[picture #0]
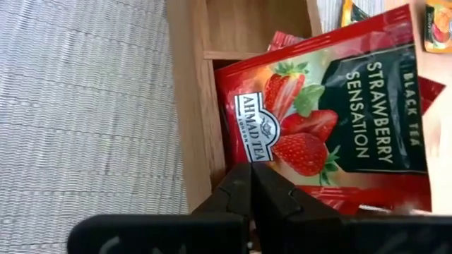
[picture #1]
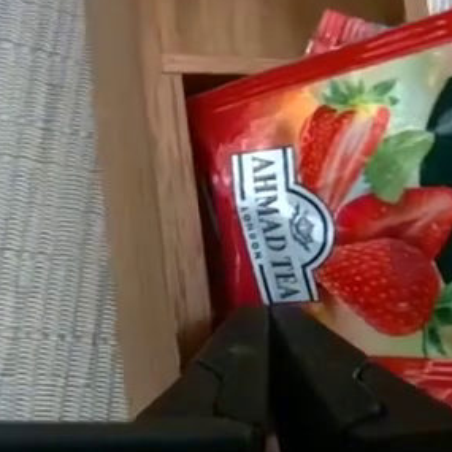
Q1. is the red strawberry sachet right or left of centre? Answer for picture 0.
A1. right

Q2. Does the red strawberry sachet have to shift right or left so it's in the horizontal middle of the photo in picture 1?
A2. left

